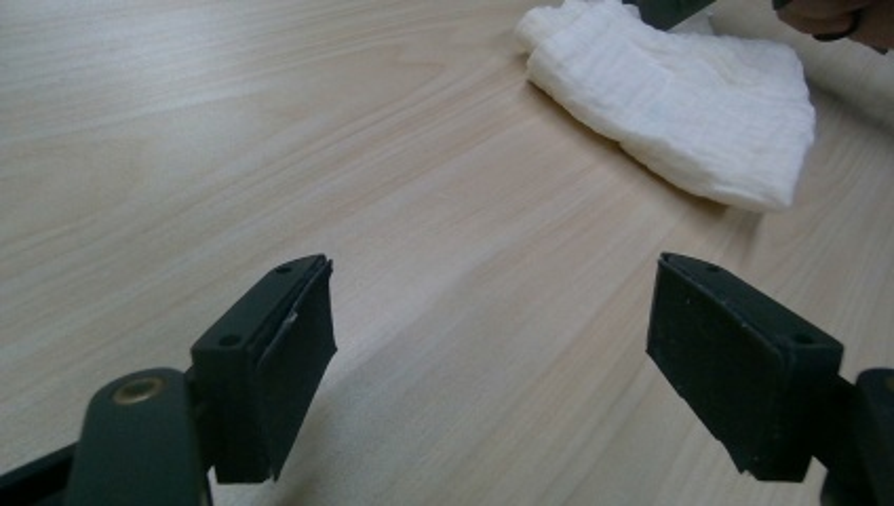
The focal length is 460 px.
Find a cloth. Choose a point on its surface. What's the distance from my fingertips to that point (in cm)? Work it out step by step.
Where the fingertips would meet: at (486, 283), depth ≈ 11.4 cm
Cloth: at (696, 98), depth ≈ 23.4 cm
Forward = object depth − fingertip depth = 23.4 − 11.4 = 12.0 cm
Right of the fingertips ≈ 11.9 cm
Down from the fingertips ≈ -8.7 cm
Straight-line distance = √(forward² + right² + down²) = √(12.0² + 11.9² + (-8.7)²) = 19.0 cm
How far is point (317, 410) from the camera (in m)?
0.124
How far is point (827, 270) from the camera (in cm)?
21.3
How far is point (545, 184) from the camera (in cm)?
19.6
